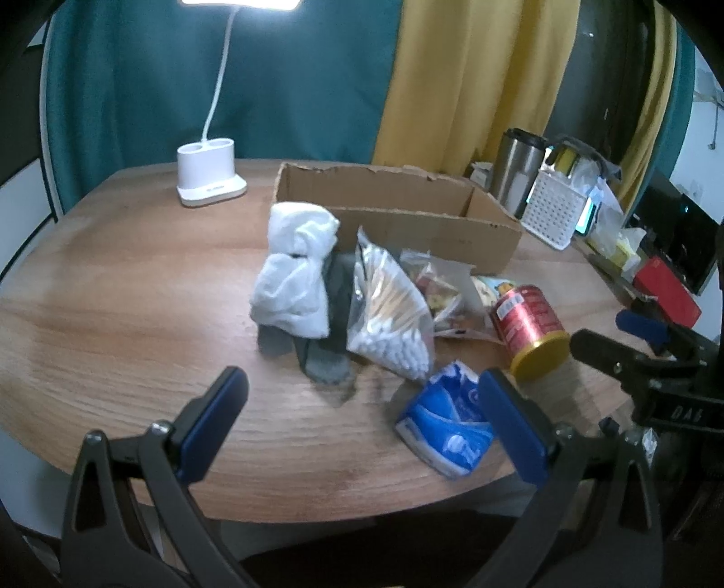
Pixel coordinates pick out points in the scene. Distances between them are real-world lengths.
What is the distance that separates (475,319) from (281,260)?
5.88 inches

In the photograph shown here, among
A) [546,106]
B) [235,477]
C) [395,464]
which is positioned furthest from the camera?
[546,106]

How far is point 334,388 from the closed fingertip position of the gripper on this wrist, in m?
0.053

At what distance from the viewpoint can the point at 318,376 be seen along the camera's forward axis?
16.5 centimetres

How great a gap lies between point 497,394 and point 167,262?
0.292 m

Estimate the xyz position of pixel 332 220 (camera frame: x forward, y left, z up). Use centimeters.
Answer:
(18.7, 2.0, 4.9)

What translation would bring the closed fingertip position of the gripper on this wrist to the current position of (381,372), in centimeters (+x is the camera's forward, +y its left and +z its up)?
(5.7, -1.4, -2.1)

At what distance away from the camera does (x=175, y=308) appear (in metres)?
0.192

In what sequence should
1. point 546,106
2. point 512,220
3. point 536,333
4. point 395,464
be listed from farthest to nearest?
point 546,106, point 512,220, point 536,333, point 395,464

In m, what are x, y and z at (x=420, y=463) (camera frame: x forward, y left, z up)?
(0.140, -0.035, -0.102)

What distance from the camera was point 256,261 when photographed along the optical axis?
0.254 metres

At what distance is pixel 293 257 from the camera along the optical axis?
0.579ft

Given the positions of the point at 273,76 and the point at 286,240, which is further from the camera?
the point at 273,76

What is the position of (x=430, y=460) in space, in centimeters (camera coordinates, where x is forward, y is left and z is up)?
(13.7, -4.0, -9.8)

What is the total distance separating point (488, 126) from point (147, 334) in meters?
0.781

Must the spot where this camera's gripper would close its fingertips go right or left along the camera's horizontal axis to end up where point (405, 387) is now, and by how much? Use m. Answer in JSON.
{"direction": "right", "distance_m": 0.031}

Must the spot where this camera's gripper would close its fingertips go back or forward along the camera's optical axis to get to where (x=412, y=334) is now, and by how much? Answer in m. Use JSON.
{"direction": "forward", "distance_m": 0.033}

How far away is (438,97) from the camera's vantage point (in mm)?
446

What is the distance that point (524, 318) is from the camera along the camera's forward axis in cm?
18.8

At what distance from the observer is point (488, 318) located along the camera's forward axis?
8.24 inches

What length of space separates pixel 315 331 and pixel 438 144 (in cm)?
54.4

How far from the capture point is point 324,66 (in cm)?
38.3

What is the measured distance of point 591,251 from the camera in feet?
1.423

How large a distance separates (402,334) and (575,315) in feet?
0.894

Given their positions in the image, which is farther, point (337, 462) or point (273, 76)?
point (273, 76)

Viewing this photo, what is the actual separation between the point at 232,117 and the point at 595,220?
771 mm

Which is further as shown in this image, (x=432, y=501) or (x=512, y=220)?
(x=512, y=220)
